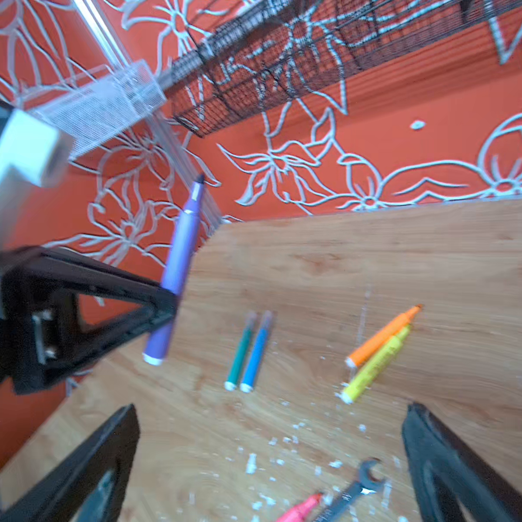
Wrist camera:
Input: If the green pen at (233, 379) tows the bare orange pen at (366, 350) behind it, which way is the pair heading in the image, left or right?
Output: left
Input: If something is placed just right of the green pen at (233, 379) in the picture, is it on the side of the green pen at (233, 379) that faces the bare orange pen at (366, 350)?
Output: yes
